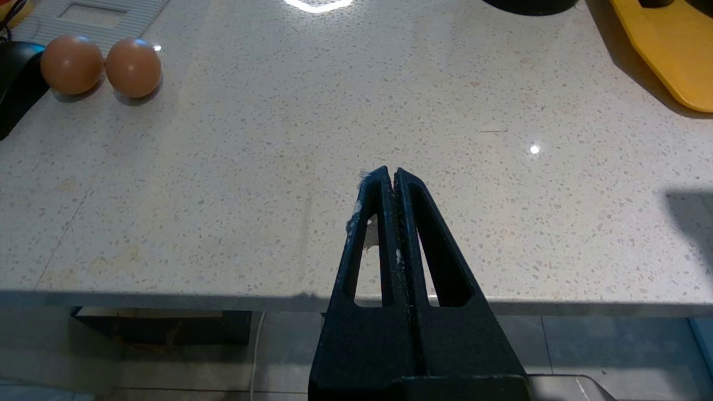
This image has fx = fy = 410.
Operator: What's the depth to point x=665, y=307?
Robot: 284 millimetres
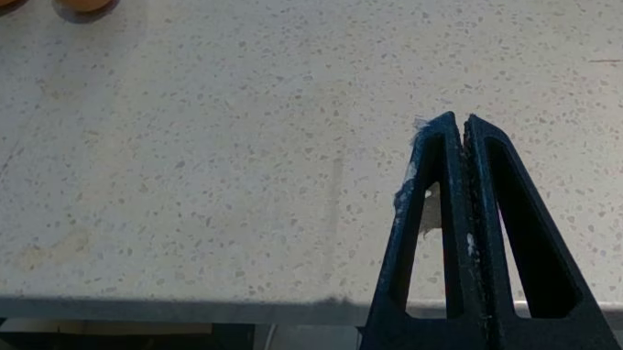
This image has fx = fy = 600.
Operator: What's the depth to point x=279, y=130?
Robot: 337 millimetres
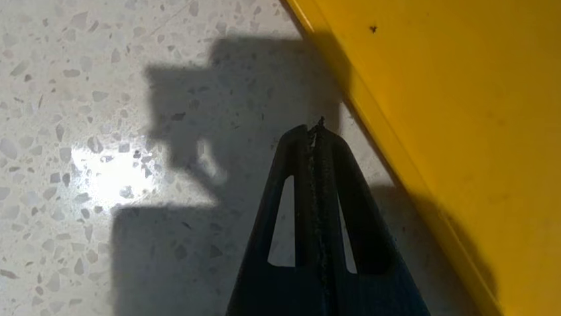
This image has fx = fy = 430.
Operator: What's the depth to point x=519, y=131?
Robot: 171 millimetres
